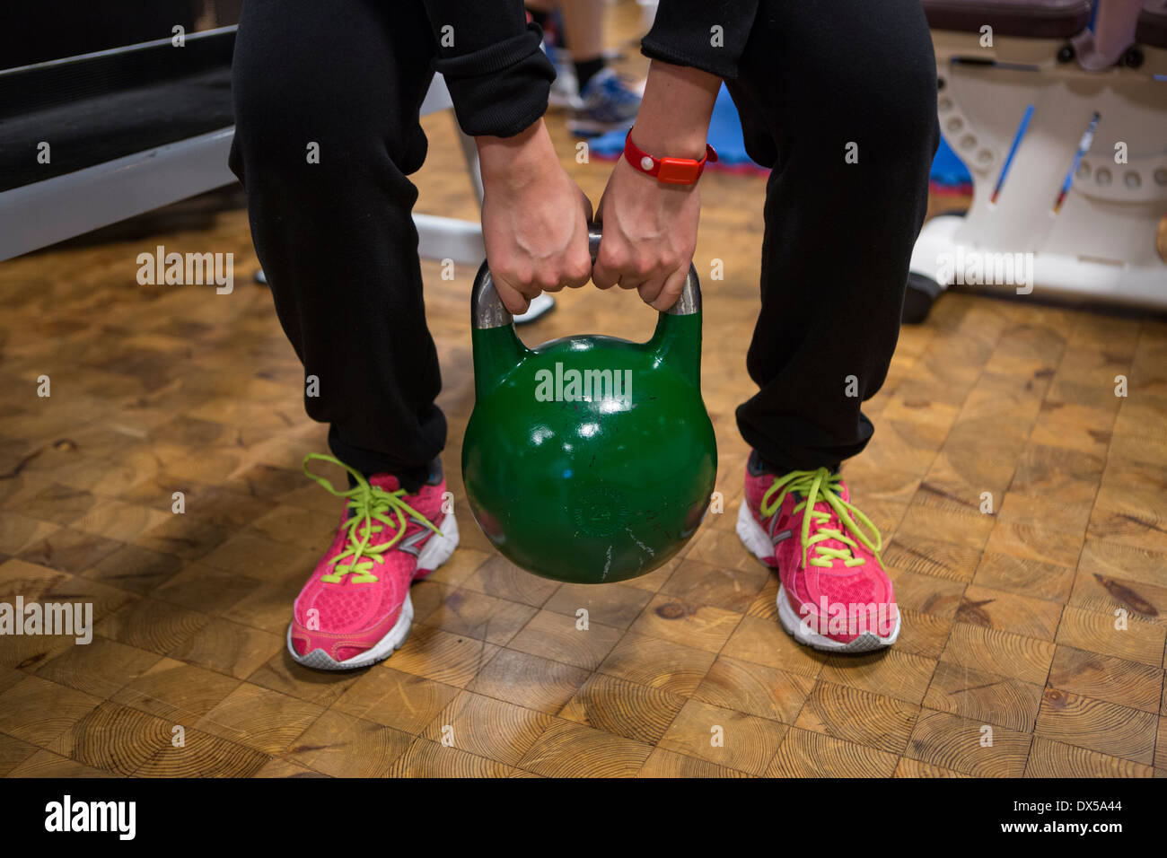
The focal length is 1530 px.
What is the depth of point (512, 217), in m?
1.202
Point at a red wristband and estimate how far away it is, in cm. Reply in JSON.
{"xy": [668, 163], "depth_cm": 118.6}
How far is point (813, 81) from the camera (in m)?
1.191
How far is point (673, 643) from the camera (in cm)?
135.1
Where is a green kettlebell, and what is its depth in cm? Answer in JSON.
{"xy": [588, 442], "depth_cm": 118.4}
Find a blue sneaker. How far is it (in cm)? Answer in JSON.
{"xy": [605, 105], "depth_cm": 302.0}
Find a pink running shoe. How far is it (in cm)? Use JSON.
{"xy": [370, 572], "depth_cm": 136.6}
